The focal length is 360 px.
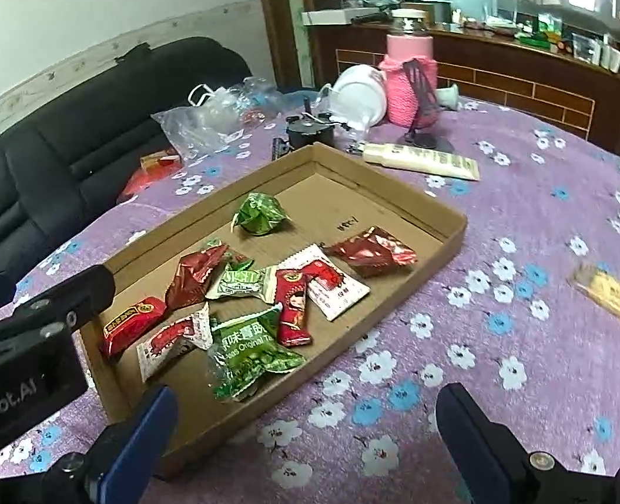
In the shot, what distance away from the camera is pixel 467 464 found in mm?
79

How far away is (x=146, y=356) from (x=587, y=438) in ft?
1.049

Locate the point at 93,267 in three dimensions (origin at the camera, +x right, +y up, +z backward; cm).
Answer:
(-8.8, -0.5, -12.9)

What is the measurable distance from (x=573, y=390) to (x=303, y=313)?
0.208 m

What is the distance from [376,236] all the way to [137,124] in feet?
3.789

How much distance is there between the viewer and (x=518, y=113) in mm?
515

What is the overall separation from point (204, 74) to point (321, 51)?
481mm

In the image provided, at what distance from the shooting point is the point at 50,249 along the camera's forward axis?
0.905m

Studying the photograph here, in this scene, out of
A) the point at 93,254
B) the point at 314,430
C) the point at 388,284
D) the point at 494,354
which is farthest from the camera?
the point at 93,254

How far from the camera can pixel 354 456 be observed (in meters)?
0.186

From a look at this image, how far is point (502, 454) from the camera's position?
69 mm

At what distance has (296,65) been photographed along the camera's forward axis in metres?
1.616

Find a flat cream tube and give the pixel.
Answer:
[422, 160]

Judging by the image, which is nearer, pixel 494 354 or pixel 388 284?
pixel 494 354

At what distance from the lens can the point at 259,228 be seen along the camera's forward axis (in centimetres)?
33.8

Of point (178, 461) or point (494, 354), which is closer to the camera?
point (178, 461)

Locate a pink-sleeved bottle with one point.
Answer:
(408, 77)

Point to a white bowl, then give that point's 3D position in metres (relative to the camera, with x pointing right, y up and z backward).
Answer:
(361, 92), at (0.073, 0.230, -0.482)

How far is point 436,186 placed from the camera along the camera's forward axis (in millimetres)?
391

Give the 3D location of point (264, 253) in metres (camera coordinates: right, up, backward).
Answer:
(-0.040, -0.001, -0.322)
